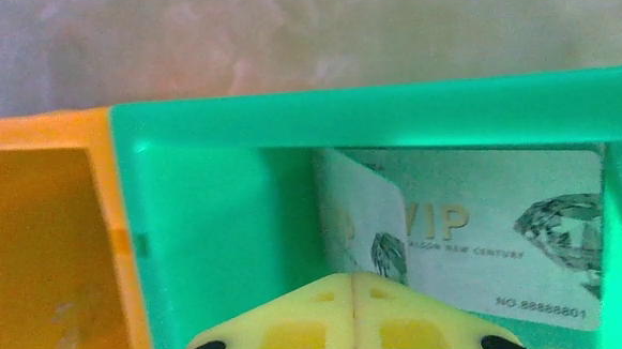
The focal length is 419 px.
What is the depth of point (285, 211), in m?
0.14
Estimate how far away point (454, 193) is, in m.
0.13
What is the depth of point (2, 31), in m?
0.25
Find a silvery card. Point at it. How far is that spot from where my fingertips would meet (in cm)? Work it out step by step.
Where the fingertips would meet: at (353, 293), depth ≈ 9.3 cm
Silvery card: at (503, 238), depth ≈ 12.4 cm
Forward = object depth − fingertip depth = 12.4 − 9.3 = 3.1 cm
Right of the fingertips ≈ 4.6 cm
Down from the fingertips ≈ -0.4 cm
Straight-line distance = √(forward² + right² + down²) = √(3.1² + 4.6² + (-0.4)²) = 5.6 cm
